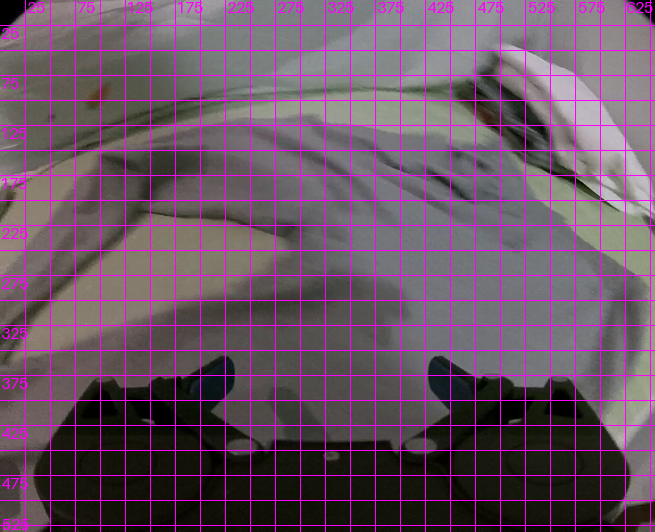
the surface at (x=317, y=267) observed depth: 240 mm
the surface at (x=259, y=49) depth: 368 mm
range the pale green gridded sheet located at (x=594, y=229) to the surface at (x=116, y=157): 609 mm
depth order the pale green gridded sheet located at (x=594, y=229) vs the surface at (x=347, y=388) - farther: The pale green gridded sheet located at (x=594, y=229)
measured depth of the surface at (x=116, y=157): 258 mm
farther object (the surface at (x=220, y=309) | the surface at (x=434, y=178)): The surface at (x=434, y=178)
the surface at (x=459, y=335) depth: 211 mm
